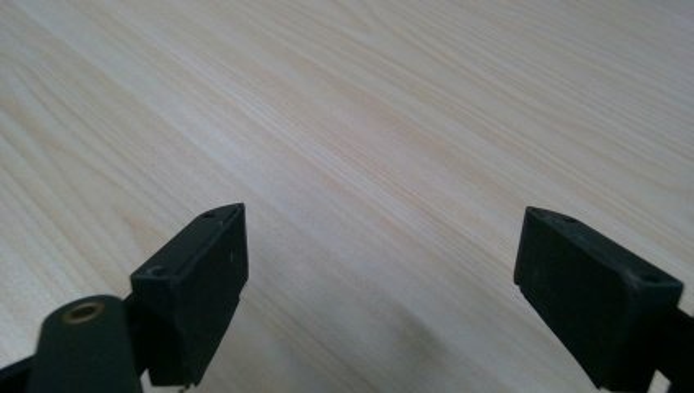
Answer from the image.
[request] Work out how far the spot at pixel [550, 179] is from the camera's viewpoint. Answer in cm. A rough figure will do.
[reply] 18
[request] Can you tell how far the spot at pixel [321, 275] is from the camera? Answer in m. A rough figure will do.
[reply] 0.13
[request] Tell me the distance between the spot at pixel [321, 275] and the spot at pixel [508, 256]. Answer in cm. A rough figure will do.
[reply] 8
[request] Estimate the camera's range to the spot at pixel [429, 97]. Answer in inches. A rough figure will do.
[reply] 8
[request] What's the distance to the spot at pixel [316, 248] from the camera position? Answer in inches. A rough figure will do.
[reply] 5
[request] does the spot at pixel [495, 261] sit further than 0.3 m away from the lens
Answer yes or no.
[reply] No
